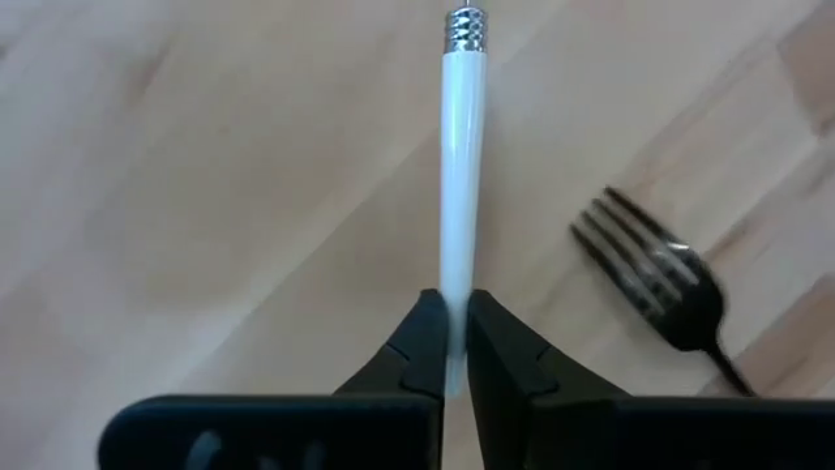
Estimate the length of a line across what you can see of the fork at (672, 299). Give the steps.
Physical span ≈ 2.4 cm
Edges: (650, 322), (706, 266)
Span in pixels = sqrt((706 - 650)^2 + (322 - 266)^2) = 79 px
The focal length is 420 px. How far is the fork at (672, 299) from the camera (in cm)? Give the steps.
Depth = focal length * physical span / span in pixels = 420 * 2.4 / 79 = 12.8 cm
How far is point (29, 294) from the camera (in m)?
0.10
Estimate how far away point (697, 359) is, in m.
0.15
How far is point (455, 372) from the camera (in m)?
0.10
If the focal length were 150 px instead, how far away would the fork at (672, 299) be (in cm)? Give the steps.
Depth = focal length * physical span / span in pixels = 150 * 2.4 / 79 = 4.6 cm
